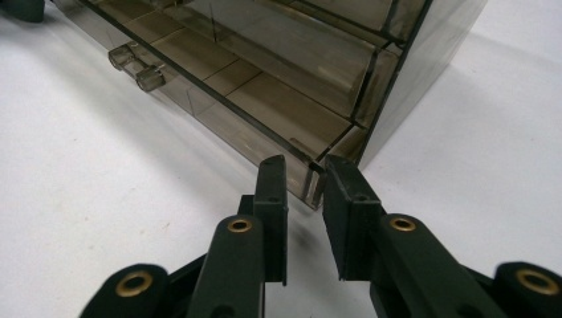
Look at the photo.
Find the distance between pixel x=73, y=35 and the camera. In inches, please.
I'd estimate 7.6 in.

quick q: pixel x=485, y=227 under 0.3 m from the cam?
Yes.

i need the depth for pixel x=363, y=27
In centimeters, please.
I'd say 7.9 cm.

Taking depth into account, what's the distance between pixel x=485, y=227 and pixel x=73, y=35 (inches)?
Around 10.4 in.

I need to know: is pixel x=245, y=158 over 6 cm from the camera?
Yes.

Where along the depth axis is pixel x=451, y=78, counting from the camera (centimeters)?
18.3 cm, roughly.

